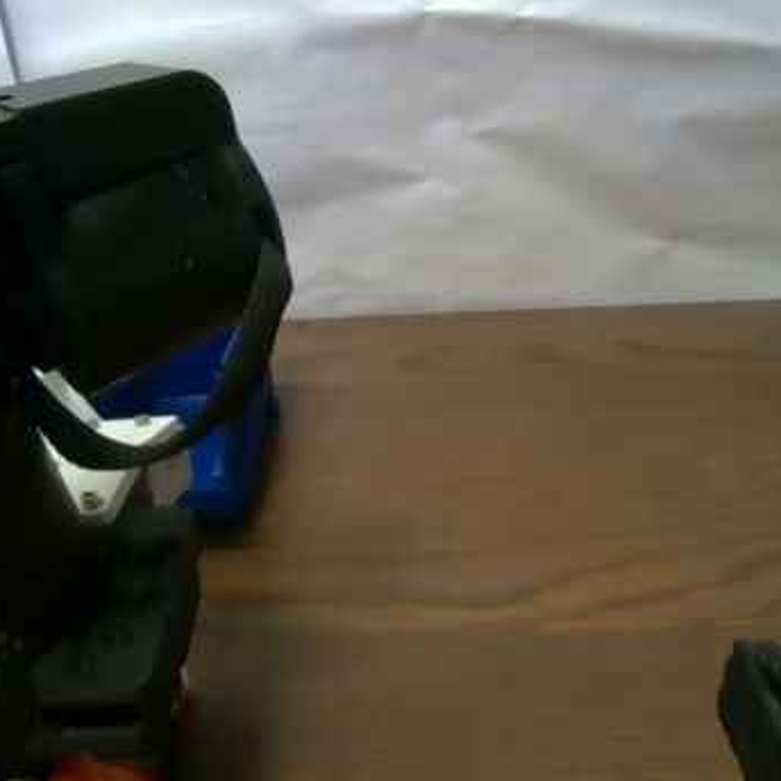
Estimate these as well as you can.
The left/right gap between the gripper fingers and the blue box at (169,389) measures 0.151 m to the left.
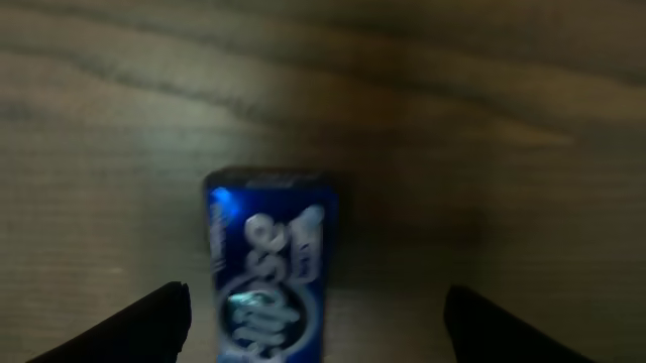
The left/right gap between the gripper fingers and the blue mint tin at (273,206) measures 0.014 m to the left.
